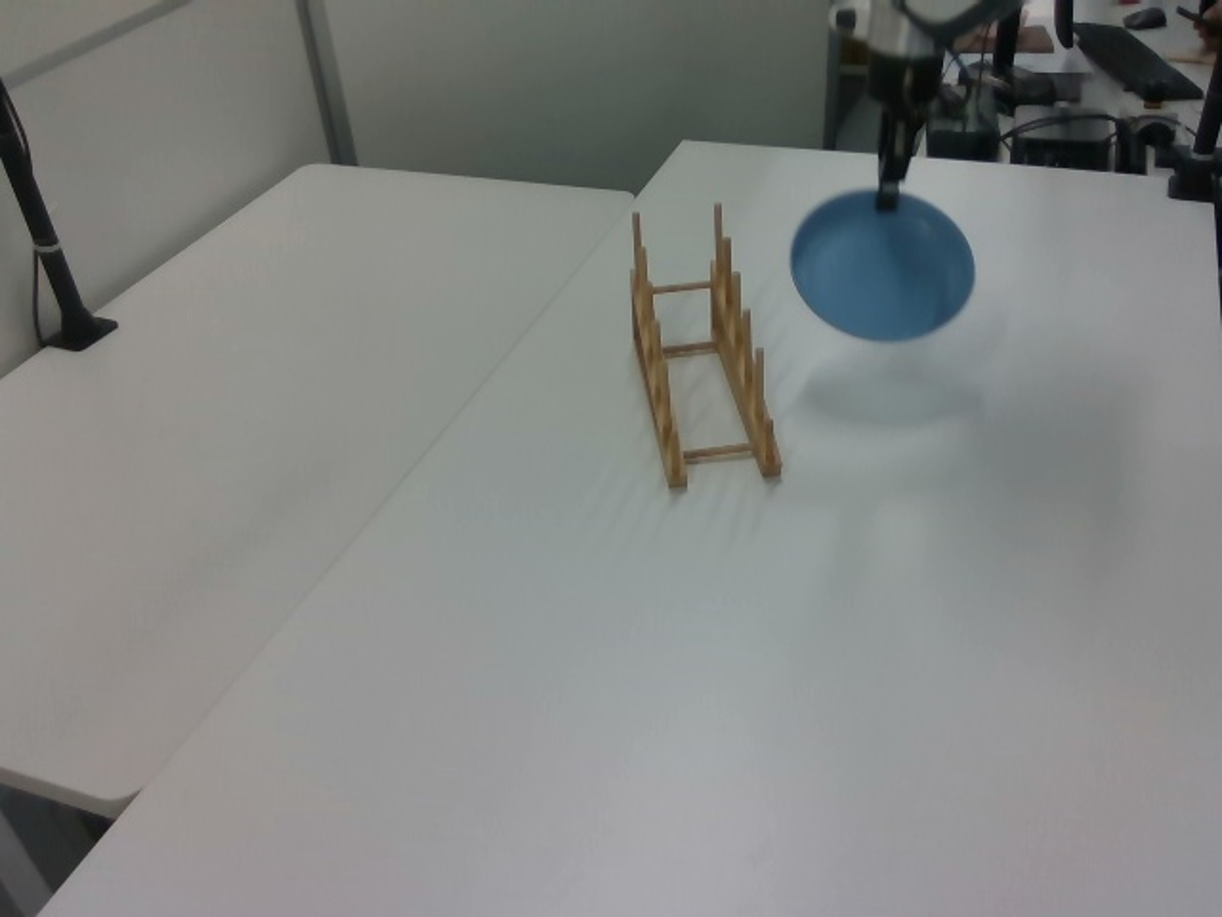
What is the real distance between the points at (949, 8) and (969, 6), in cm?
1.6
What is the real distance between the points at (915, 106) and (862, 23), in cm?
9.9
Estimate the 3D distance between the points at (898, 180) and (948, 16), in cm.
25.2
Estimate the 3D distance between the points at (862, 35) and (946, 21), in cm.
18.0
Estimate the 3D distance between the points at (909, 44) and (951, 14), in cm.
14.1
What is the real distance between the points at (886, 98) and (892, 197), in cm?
12.1
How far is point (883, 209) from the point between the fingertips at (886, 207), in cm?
1.0
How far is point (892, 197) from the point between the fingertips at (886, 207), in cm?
2.5
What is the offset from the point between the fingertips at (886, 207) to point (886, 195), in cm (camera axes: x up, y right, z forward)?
0.7, -0.6, -2.5
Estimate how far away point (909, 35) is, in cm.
114.3
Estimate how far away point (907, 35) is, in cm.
114.4
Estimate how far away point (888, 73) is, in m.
1.180
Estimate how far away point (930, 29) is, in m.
1.036
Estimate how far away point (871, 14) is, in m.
1.163
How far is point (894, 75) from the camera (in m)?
1.178
